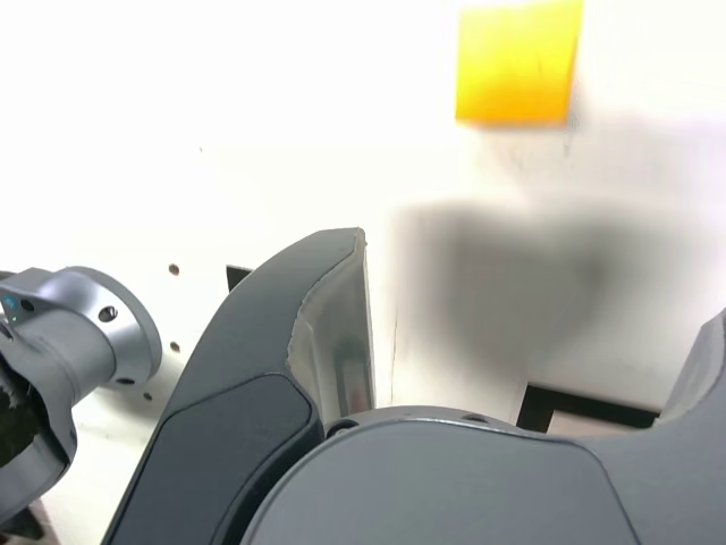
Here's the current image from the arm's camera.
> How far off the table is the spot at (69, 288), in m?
0.019 meters
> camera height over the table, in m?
0.219 meters
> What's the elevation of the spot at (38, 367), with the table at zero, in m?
0.071 meters
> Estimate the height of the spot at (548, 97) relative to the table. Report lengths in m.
0.040 meters
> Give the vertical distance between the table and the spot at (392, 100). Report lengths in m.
0.000 meters
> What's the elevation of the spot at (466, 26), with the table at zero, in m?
0.040 meters
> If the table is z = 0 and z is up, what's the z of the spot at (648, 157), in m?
0.000 meters
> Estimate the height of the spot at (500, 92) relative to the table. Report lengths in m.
0.040 meters
